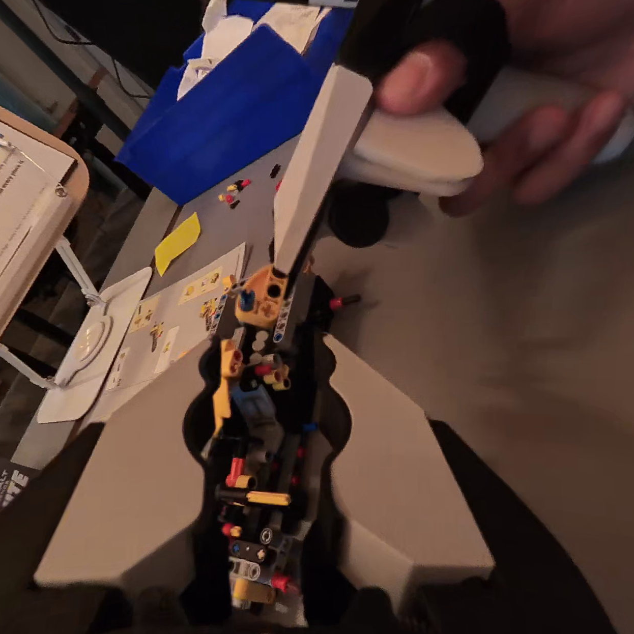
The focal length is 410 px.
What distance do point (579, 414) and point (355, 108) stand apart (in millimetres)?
137

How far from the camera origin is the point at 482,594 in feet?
0.192

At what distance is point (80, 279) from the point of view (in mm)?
532

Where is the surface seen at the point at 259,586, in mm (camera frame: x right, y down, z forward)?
(-27, 127, 174)

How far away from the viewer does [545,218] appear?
0.229 meters

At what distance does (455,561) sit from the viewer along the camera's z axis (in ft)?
0.205

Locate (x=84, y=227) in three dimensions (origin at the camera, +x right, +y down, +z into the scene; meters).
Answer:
(-2.167, -0.800, 3.738)

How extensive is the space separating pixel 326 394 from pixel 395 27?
12.0cm

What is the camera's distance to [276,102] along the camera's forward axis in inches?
18.00

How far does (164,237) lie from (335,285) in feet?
1.266

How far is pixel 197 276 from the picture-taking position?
1.446 feet

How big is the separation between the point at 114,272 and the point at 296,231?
24.00 inches

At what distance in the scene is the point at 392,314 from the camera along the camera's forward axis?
251mm

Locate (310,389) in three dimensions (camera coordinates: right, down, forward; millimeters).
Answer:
(-5, 45, 242)

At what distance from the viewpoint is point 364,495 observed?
7.3cm

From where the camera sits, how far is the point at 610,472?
0.148 meters
